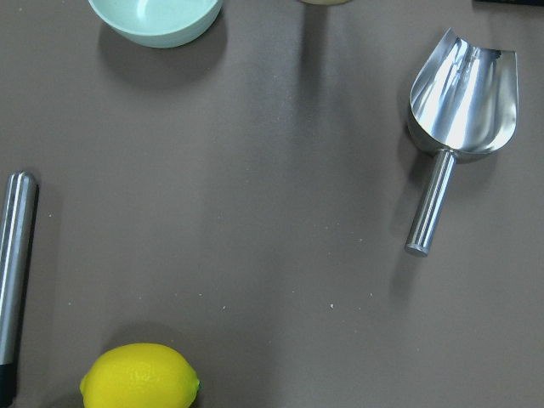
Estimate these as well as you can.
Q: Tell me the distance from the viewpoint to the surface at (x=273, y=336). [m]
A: It's about 0.350 metres away.
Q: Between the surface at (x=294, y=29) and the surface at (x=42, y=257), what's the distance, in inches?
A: Roughly 13.2 inches.
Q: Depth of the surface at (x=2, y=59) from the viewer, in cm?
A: 41.0 centimetres, roughly.
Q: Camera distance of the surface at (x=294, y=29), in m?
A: It's about 0.409 metres away.
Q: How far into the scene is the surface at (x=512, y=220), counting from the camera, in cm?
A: I'd say 36.5 centimetres.
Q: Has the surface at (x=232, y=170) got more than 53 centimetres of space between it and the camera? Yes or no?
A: no
